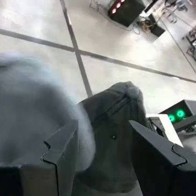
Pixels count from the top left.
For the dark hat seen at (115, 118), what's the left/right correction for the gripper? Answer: Just about 3.0 cm to the right.
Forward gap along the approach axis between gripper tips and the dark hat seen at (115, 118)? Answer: The dark hat seen at (115, 118) is 12.8 cm ahead.
